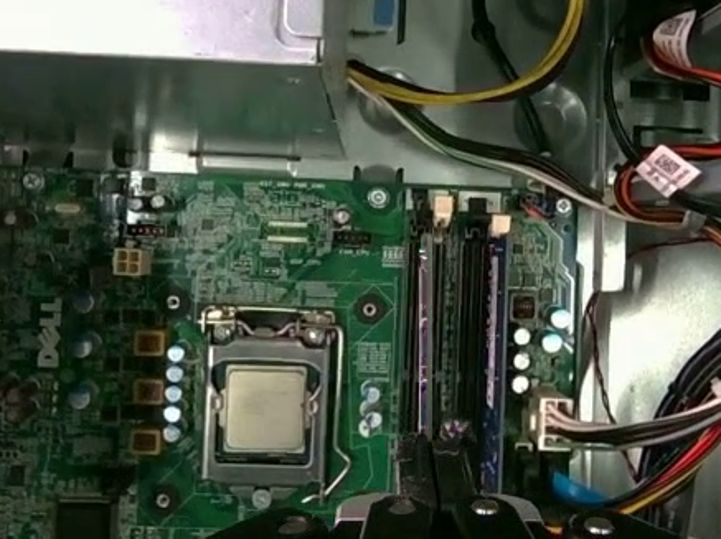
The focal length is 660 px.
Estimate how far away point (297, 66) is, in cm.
11.5
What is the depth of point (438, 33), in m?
0.270
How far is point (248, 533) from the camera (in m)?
0.098
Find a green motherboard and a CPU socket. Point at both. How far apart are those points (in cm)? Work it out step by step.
Green motherboard: pixel (159, 320), depth ≈ 24.9 cm
CPU socket: pixel (273, 383), depth ≈ 24.4 cm
Offset across the image ≈ 5.0 cm
Depth offset = 24.9 − 24.4 = 0.5 cm
Distance = √(offset across the image² + depth offset²) = √(5.0² + 0.5²) = 5.0 cm
